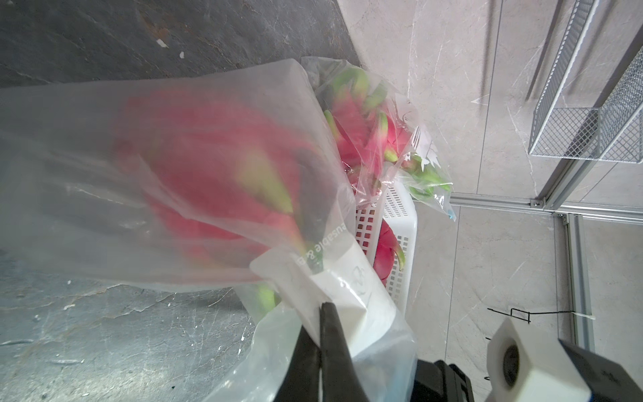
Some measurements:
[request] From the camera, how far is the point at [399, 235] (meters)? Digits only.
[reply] 0.494
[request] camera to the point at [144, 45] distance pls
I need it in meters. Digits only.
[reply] 0.160
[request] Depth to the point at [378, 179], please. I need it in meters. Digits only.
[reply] 0.257
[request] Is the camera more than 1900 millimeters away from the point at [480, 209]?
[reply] no
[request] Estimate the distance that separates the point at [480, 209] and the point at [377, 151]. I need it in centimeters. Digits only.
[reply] 77.5
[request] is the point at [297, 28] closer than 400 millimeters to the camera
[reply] yes
